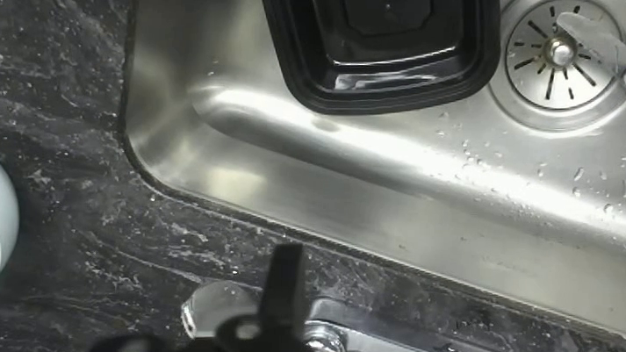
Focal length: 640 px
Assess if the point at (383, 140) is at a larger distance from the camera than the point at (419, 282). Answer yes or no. Yes.
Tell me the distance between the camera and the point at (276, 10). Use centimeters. 43.2
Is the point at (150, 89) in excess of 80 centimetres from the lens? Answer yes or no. No.
